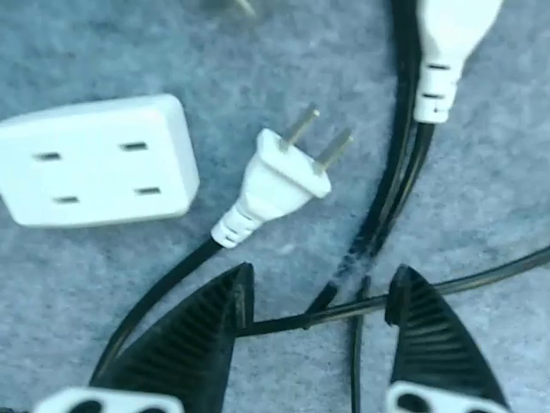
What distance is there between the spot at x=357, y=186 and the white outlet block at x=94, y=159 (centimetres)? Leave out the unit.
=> 7.6
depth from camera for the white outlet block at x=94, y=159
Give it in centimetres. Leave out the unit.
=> 9.8
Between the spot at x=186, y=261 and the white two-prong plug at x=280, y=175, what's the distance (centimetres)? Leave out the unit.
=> 4.7
